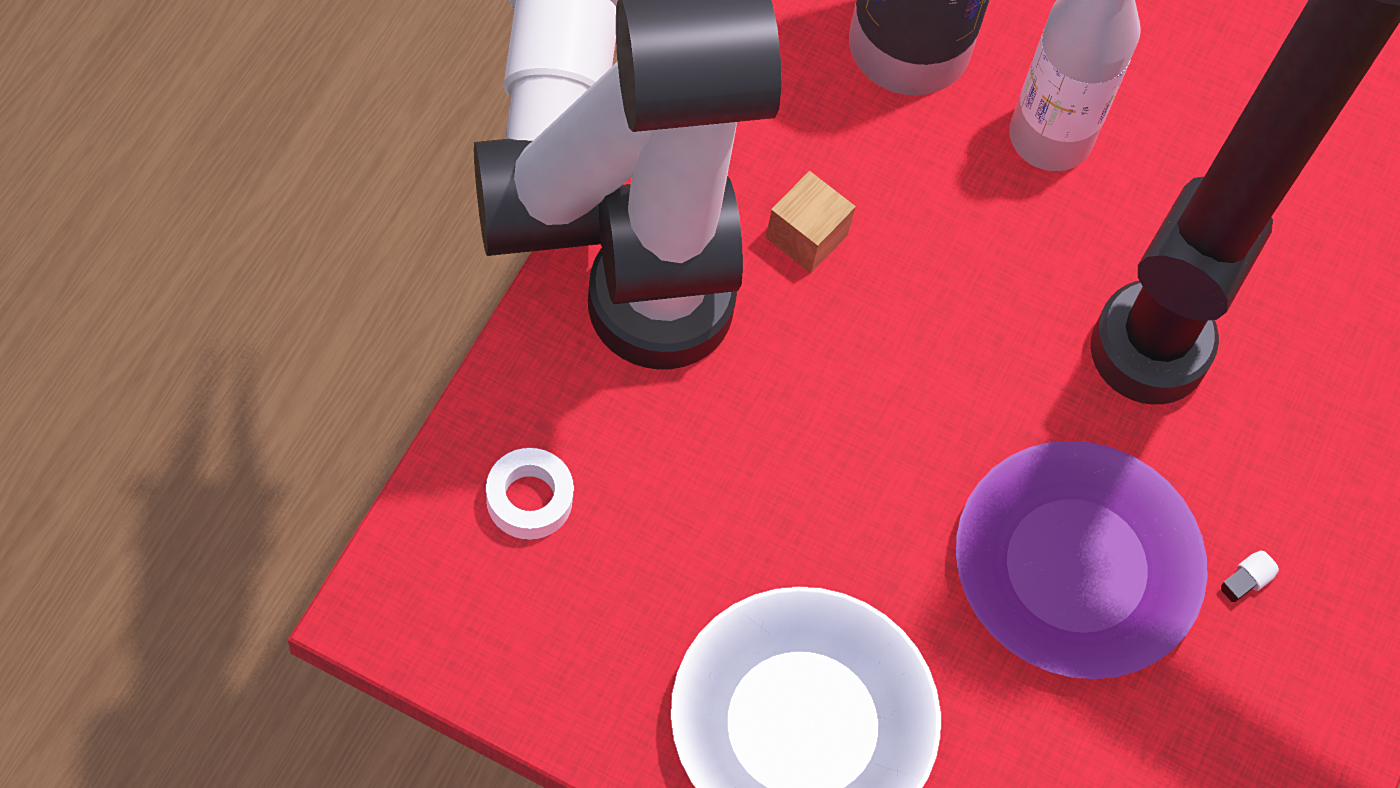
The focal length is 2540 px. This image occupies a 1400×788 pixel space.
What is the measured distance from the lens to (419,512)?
161.7 centimetres

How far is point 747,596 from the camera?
1.610 metres

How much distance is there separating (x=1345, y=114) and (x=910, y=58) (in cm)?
32.1

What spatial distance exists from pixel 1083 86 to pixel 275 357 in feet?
3.353

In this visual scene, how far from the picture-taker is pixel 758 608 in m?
1.586

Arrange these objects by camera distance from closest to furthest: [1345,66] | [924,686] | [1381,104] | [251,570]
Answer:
[1345,66]
[924,686]
[1381,104]
[251,570]

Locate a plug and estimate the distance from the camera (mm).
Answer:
(1250, 576), 1628 mm

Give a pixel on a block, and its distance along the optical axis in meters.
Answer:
(810, 222), 1.681 meters

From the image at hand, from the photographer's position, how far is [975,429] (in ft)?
5.484

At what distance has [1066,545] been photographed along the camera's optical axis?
163.7cm

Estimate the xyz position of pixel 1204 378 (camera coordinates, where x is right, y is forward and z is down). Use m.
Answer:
(0.338, 1.700, -0.010)

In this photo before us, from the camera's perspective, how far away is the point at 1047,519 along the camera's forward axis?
164.4cm

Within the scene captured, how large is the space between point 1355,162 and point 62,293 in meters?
1.257

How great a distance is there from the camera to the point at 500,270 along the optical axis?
8.144 ft

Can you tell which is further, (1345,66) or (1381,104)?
(1381,104)

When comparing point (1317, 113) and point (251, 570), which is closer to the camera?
point (1317, 113)

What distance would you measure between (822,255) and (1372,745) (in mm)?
476

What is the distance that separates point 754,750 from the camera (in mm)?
1564

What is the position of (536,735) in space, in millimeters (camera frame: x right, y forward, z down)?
(-101, 1562, 210)
